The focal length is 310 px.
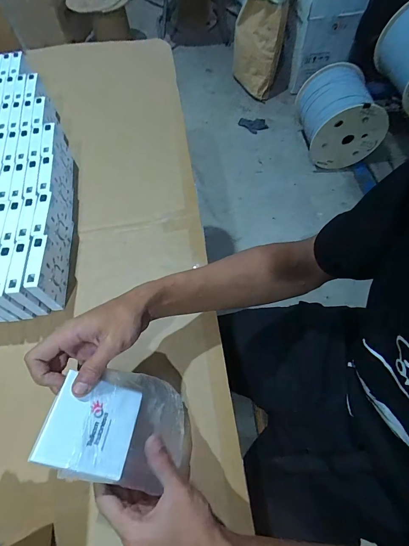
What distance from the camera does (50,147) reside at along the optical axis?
53.7cm

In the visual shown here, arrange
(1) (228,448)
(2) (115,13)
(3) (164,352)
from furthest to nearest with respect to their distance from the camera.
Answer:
(2) (115,13) → (3) (164,352) → (1) (228,448)

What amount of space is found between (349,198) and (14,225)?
4.793 ft

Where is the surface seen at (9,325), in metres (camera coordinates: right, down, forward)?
(-0.302, 0.082, 0.476)

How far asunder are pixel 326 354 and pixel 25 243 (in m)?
0.479

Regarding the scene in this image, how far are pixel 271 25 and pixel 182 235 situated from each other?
1.701m

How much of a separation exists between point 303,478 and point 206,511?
216 millimetres

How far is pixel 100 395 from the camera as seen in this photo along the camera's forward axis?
0.328 meters

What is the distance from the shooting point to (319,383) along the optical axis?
0.469 meters

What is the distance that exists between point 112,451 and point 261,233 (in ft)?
4.093

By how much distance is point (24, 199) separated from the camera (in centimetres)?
49.0

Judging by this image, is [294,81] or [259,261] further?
[294,81]

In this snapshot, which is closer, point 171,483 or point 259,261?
point 171,483

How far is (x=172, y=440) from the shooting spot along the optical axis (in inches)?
14.28

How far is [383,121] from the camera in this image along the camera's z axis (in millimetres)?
1364

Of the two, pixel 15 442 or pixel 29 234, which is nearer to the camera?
pixel 15 442

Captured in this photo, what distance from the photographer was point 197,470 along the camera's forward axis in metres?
0.388

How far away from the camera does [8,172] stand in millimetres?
519

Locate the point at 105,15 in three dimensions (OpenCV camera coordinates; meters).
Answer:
(-0.589, -1.527, 1.826)

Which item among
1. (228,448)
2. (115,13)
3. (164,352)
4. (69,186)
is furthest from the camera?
(115,13)

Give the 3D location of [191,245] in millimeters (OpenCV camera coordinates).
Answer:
(-23, -48, 537)

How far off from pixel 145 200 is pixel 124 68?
54.2 cm

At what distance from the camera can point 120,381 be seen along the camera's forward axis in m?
0.345
